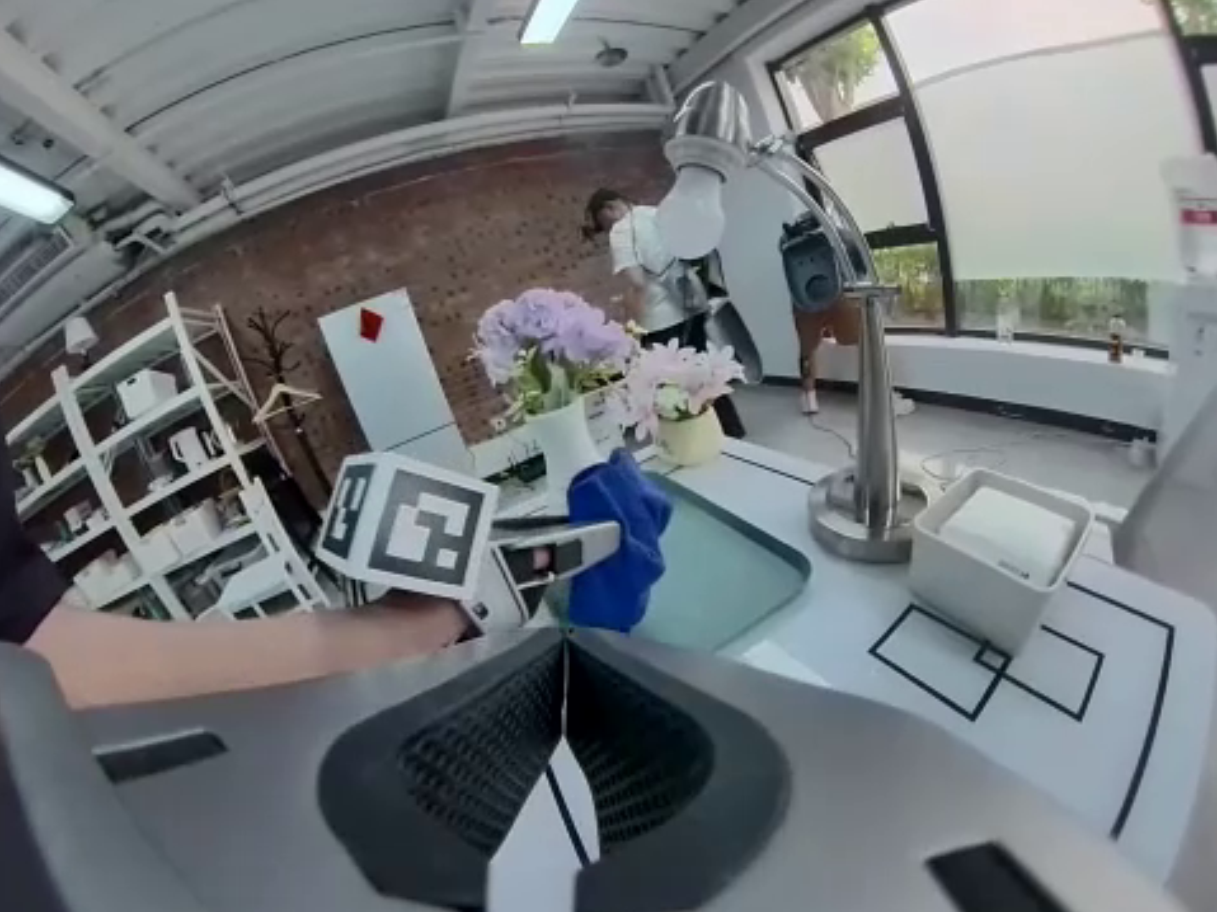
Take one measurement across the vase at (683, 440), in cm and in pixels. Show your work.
Actual span ≈ 10.1 cm
Edges: (662, 446), (722, 432)
Span in the image = √((722 - 662)² + (446 - 432)²) = 62 px
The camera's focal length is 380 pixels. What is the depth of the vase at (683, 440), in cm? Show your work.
Distance from the camera = focal length × actual span / span in the image = 380 × 10.1 / 62 = 61.9 cm
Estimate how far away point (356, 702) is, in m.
0.061
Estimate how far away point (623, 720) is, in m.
0.080
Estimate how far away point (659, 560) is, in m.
0.318
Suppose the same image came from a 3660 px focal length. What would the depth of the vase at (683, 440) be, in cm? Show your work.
Distance from the camera = focal length × actual span / span in the image = 3660 × 10.1 / 62 = 596.2 cm
